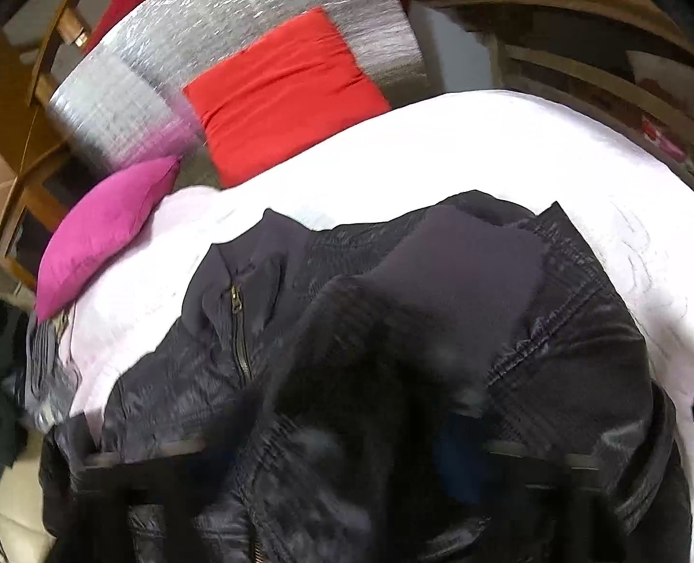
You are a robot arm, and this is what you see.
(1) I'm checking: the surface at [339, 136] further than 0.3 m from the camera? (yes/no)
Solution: Yes
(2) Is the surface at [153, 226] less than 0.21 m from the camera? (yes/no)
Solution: No
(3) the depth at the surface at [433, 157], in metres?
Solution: 0.325 m
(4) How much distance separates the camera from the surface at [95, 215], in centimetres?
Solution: 38.1 cm
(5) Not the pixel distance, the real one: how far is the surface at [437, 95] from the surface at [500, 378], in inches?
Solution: 34.5 in
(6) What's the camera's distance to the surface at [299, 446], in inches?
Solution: 3.6 in
